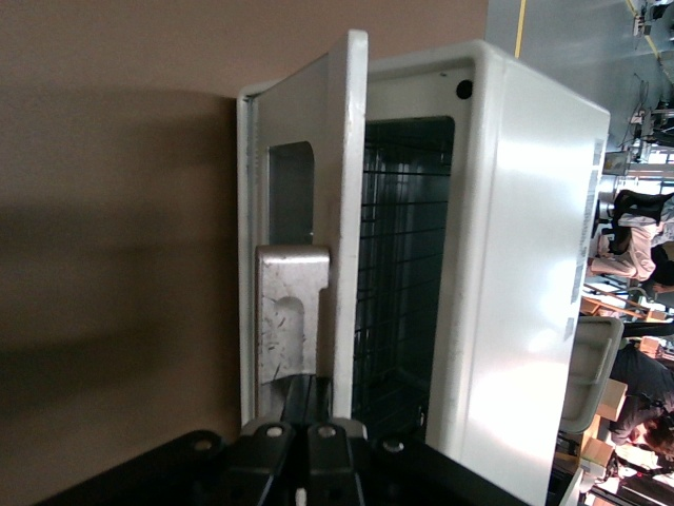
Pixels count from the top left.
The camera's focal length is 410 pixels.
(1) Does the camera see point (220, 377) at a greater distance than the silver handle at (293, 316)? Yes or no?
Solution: Yes.
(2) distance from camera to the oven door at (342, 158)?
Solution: The distance from the camera to the oven door at (342, 158) is 5.7 inches.
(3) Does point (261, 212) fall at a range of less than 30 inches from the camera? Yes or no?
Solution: Yes.
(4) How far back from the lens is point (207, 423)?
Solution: The camera is separated from point (207, 423) by 13.1 inches.
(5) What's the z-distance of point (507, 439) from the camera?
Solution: Looking through the camera, point (507, 439) is about 9.5 inches away.
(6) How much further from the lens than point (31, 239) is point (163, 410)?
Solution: Point (163, 410) is more remote from the camera than point (31, 239) by 3.0 inches.
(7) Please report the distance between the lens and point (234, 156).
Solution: The range from the camera to point (234, 156) is 12.2 inches.
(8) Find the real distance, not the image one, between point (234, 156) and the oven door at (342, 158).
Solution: Between point (234, 156) and the oven door at (342, 158), the distance is 7.5 inches.
